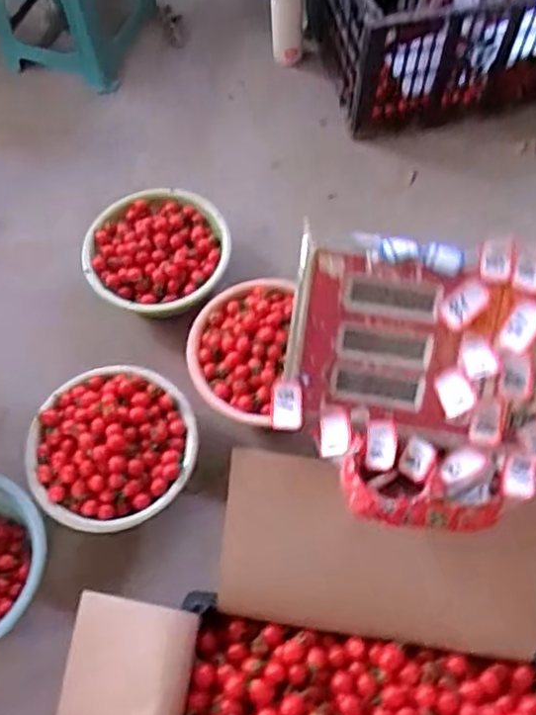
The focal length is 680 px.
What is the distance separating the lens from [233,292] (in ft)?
3.825

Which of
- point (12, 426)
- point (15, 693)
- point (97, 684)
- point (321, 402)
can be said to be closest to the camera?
point (321, 402)

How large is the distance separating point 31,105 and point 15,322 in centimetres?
53.2

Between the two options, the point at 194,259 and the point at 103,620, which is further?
the point at 194,259

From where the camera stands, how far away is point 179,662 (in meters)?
0.739

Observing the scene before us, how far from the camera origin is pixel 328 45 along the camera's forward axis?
1.416m

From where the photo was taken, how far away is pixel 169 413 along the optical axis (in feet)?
3.498

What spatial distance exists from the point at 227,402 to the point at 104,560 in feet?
1.006

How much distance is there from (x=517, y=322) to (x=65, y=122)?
1319 mm

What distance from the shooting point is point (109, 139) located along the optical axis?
1.502m

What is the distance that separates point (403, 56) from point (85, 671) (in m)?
1.187

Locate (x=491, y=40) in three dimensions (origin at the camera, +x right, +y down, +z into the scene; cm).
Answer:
(43.5, -61.9, 131.9)

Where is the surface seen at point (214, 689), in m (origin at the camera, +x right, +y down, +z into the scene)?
(-0.059, 0.361, 0.748)

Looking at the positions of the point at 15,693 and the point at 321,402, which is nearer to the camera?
the point at 321,402

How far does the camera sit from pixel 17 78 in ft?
5.039

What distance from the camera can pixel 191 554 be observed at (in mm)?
1061

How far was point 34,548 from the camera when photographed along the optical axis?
1019mm

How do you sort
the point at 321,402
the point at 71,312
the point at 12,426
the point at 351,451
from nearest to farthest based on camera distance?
the point at 321,402 → the point at 351,451 → the point at 12,426 → the point at 71,312

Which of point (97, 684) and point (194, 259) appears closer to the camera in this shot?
point (97, 684)

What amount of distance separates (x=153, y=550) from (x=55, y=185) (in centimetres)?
84.8

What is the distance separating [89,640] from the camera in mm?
754

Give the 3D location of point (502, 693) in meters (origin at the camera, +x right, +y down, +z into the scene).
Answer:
(0.252, 0.360, 0.733)

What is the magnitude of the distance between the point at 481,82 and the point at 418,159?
0.202 m
